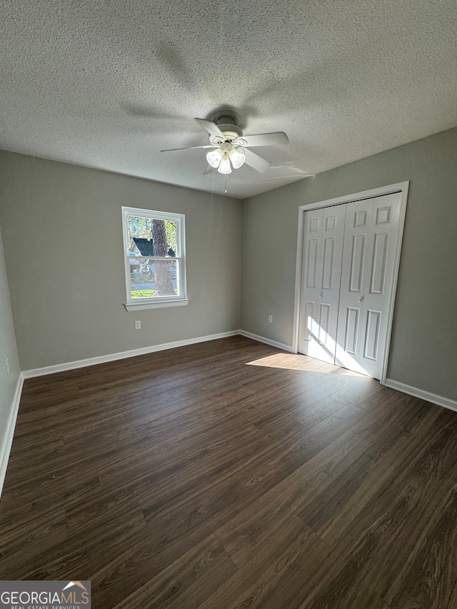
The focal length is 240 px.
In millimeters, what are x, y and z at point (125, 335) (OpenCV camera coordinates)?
(-1548, 467, 3536)

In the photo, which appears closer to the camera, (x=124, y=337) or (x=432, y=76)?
(x=432, y=76)

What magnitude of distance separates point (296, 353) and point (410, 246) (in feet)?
6.77

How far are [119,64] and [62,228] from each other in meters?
2.07

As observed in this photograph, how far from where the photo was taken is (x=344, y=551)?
115cm

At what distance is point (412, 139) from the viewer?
2.35 metres

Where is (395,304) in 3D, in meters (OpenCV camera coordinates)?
(1.85, 0.00, 2.61)

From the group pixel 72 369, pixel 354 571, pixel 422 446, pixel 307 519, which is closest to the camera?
pixel 354 571

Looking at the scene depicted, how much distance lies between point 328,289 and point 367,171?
4.78 ft

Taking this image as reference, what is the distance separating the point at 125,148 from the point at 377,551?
3658 mm

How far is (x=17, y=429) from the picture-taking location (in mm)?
1982

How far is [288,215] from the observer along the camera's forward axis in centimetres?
368

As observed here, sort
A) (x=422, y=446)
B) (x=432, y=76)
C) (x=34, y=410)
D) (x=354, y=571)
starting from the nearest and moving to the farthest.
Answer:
(x=354, y=571)
(x=432, y=76)
(x=422, y=446)
(x=34, y=410)

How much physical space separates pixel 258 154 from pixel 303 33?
136 cm

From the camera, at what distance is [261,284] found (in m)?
4.27

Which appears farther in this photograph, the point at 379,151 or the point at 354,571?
the point at 379,151

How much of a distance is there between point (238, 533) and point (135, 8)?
268cm

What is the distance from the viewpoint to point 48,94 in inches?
67.9

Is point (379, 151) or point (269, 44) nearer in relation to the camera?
point (269, 44)

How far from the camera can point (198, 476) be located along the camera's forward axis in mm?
1555

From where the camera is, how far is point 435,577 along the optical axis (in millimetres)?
1059

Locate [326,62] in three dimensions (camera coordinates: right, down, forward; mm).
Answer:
(604, -1496, 1464)

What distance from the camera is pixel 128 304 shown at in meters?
3.50
